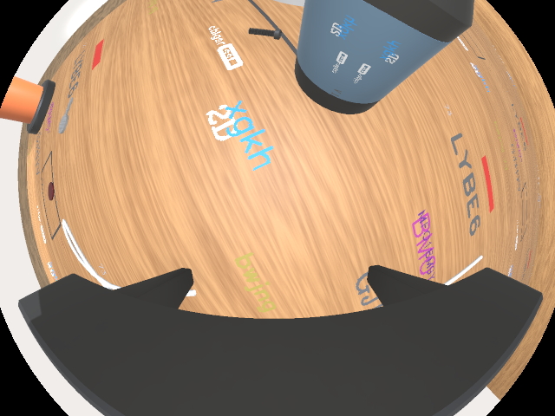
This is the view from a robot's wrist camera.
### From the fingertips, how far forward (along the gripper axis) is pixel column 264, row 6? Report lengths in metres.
0.006

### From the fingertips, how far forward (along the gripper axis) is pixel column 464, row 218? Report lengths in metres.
0.005

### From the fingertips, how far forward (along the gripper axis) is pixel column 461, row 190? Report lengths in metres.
0.005

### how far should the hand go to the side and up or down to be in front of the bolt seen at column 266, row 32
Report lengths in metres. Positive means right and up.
(-0.008, 0.151)

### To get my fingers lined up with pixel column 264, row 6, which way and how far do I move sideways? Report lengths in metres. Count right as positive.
-0.012

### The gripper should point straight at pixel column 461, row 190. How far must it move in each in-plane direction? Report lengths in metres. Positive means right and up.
(0.145, 0.053)

